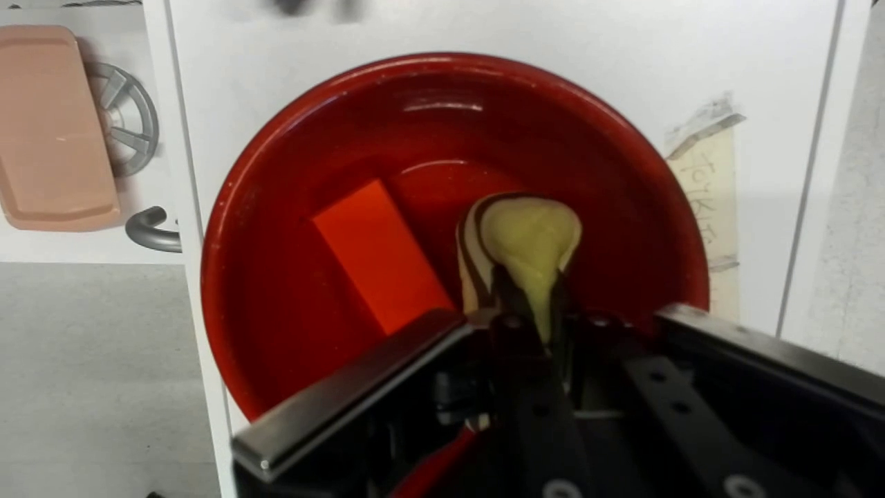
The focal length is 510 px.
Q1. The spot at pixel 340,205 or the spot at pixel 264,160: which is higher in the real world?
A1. the spot at pixel 264,160

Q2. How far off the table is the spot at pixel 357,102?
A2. 4.1cm

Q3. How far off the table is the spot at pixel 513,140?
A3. 1.8cm

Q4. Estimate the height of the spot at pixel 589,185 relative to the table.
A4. 2.2cm

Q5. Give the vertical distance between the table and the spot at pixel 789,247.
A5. 0.0cm

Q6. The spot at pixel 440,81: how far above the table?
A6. 3.9cm

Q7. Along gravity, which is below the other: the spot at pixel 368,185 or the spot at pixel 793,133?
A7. the spot at pixel 793,133

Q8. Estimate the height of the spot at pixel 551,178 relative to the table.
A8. 1.5cm

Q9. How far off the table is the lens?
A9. 20.0cm

